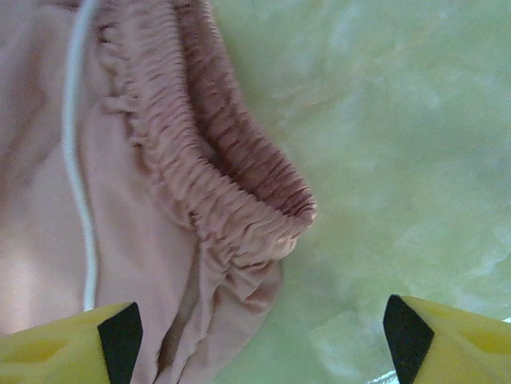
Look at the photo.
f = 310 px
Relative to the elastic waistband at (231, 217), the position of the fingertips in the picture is lower.
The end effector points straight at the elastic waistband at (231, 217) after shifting 11 mm to the left and 16 mm up.
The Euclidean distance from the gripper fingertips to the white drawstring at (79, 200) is 127 mm.
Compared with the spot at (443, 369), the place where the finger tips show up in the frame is higher.
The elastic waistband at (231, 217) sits 113 mm from the camera.
